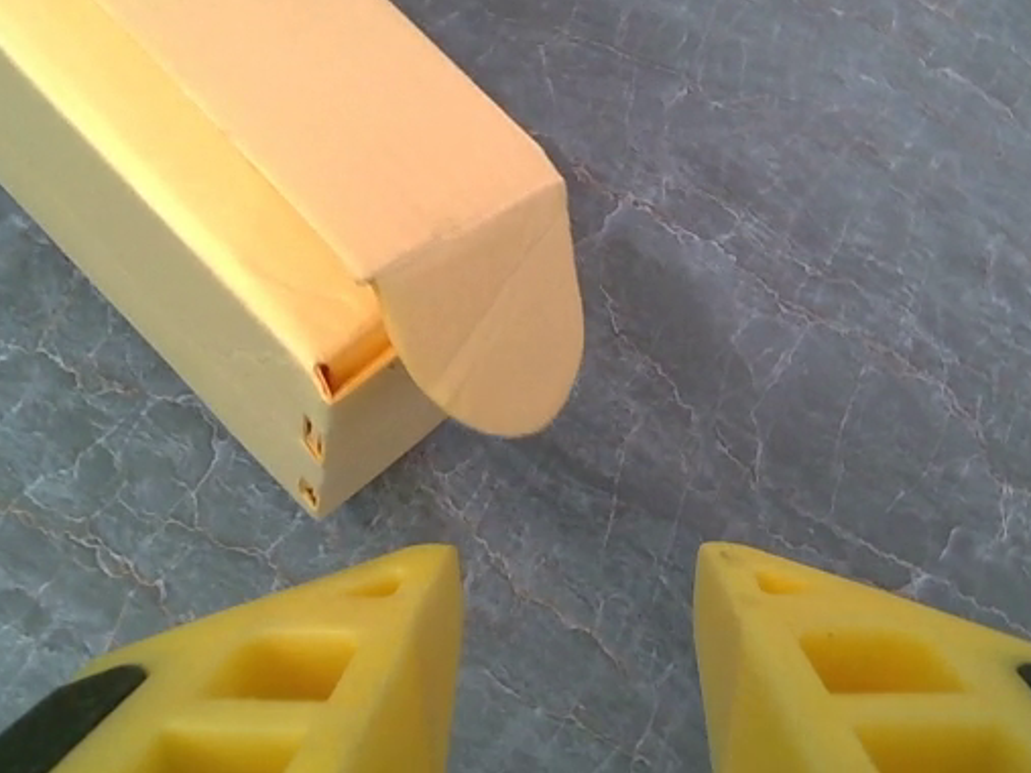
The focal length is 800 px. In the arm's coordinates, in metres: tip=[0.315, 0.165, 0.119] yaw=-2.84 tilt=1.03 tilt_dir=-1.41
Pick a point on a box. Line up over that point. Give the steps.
Box: at (291, 192)
Spot straight below the gripper: (474, 678)
Gap right in the image ≈ -0.038 m
Gap up in the image ≈ 0.036 m
Image right, in the arm's axes = (cos(yaw), sin(yaw)) = (cos(-2.84), sin(-2.84)) = (-0.955, -0.297)
Image up, in the arm's axes = (-sin(yaw), cos(yaw)) = (0.297, -0.955)
Move = gap right × image right + gap up × image up = -0.038 × (-0.955, -0.297) + 0.036 × (0.297, -0.955) = (0.047, -0.023) m
Goal = tip + move = (0.315, 0.165) + (0.047, -0.023) = (0.362, 0.142) m
Distance to move = √(0.047² + (-0.023)²) = 0.052 m
Lined up to begin with (within 0.02 m)? 0.052 ≥ 0.02, so no
